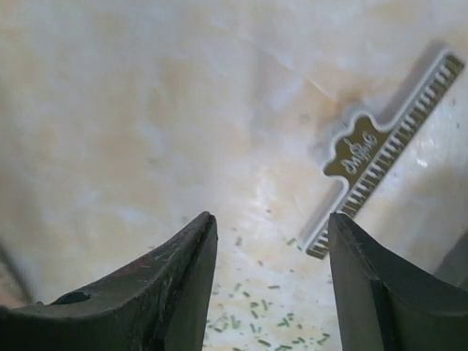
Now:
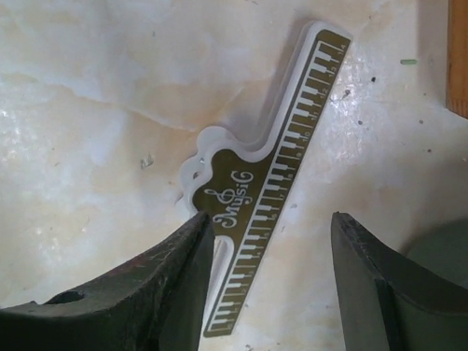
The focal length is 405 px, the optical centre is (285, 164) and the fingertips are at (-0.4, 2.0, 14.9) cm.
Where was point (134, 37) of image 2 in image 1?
[324, 33]
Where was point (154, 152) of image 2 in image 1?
[312, 111]
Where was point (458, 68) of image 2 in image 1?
out of view
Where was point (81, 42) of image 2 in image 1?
[291, 29]
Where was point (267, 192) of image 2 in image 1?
[381, 156]
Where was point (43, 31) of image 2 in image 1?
[272, 18]
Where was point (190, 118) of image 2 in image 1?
[342, 93]
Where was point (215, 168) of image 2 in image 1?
[356, 126]
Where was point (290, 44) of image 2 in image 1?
[424, 58]
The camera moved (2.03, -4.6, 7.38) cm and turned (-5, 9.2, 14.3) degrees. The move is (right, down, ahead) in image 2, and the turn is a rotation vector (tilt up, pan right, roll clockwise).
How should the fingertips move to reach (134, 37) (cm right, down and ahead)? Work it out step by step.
Same point in image 1: (324, 33)
Lens distortion: small
Without the rotation = (324, 33) rotated by (5, -9.2, -14.3) degrees = (220, -5)
Shift in x = 220 − 134 = 86 px
Pixels from centre = 220 − 285 = -65 px
Depth = (focal length × move right − pixels from centre × move ahead) ÷ shift = (405 × 2.03 − (-65) × 7.38) ÷ 86 = (822.15 − (-479.7)) ÷ 86 = 1301.85 ÷ 86 = 15.1 cm
Right of the camera = (x − centre x) × depth ÷ focal length = (134 − 285) × 15.1 ÷ 405 = -5.6 cm
Down from the camera = (y − centre y) × depth ÷ focal length = (37 − 164) × 15.1 ÷ 405 = -4.7 cm
Offset = (right, down, depth) − fingertips = (-5.6, -4.7, 15.1) − (-0.4, 2.0, 14.9) = (-5.2, -6.7, 0.2) cm
Between the fingers? no
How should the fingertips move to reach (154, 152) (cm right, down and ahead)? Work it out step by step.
Same point in image 1: (312, 111)
Lens distortion: small
Without the rotation = (312, 111) rotated by (5, -9.2, -14.3) degrees = (229, 78)
Shift in x = 229 − 154 = 75 px
Pixels from centre = 229 − 285 = -56 px
Depth = (focal length × move right − pixels from centre × move ahead) ÷ shift = (405 × 2.03 − (-56) × 7.38) ÷ 75 = (822.15 − (-413.28)) ÷ 75 = 1235.43 ÷ 75 = 16.5 cm
Right of the camera = (x − centre x) × depth ÷ focal length = (154 − 285) × 16.5 ÷ 405 = -5.3 cm
Down from the camera = (y − centre y) × depth ÷ focal length = (152 − 164) × 16.5 ÷ 405 = -0.5 cm
Offset = (right, down, depth) − fingertips = (-5.3, -0.5, 16.5) − (-0.4, 2.0, 14.9) = (-4.9, -2.5, 1.6) cm
Between the fingers? no
